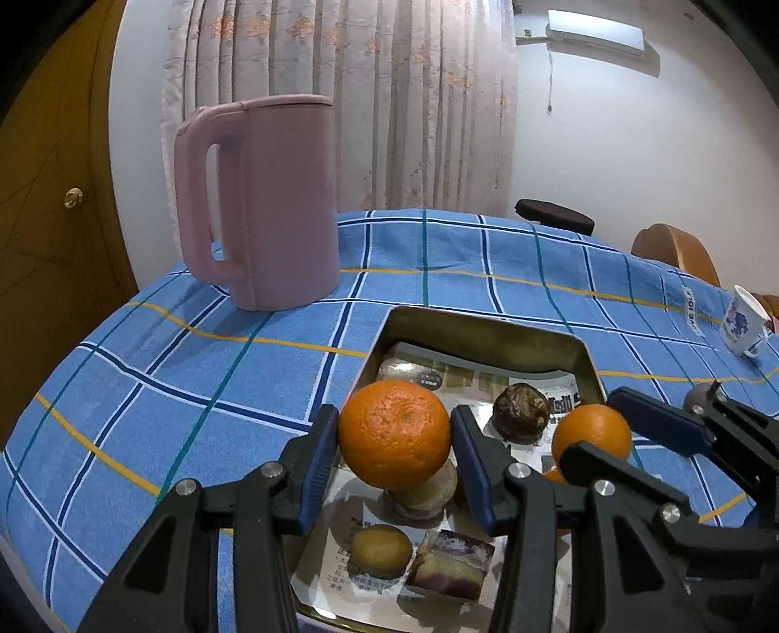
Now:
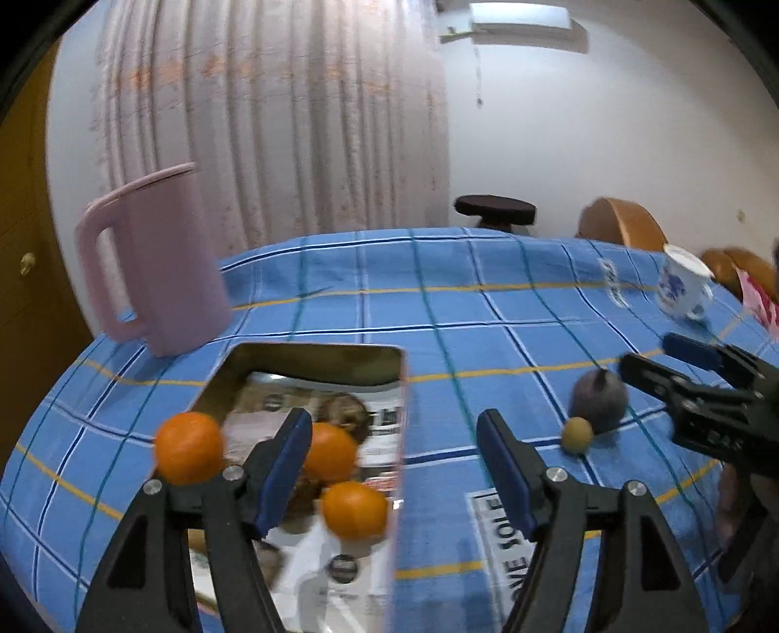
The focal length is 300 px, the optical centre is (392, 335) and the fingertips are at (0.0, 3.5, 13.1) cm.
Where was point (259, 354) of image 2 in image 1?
[415, 323]
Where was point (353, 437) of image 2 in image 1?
[538, 424]
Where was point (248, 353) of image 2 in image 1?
[406, 319]
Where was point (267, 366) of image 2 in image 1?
[419, 337]
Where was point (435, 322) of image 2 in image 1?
[564, 319]
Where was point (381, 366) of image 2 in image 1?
[544, 354]
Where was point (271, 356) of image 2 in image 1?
[429, 326]
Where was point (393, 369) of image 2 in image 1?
[557, 359]
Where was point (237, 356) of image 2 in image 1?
[396, 321]
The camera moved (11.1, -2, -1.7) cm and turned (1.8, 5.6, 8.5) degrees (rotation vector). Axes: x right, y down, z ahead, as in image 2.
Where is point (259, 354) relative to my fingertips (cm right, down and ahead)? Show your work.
Match in image 1: (415, 323)
Lens distortion: too large to triangulate
Estimated depth ~ 24.1 cm
Right of the camera ~ -11.5 cm
Down from the camera ~ 1.7 cm
From the fingertips = (right, down, depth) - fingertips = (-11.5, 1.7, 24.1) - (0.0, 3.5, 13.1) = (-11.5, -1.8, 11.0) cm
Is that point where the fingertips would close? no
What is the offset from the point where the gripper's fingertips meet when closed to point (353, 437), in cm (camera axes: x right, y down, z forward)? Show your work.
Match in image 1: (538, 424)
Lens distortion: too large to triangulate
Estimated depth ~ 19.2 cm
Right of the camera ~ -2.6 cm
Down from the camera ~ 6.8 cm
From the fingertips = (right, down, depth) - fingertips = (-2.6, 6.8, 19.2) - (0.0, 3.5, 13.1) = (-2.6, 3.3, 6.1) cm
Is that point where the fingertips would close? no
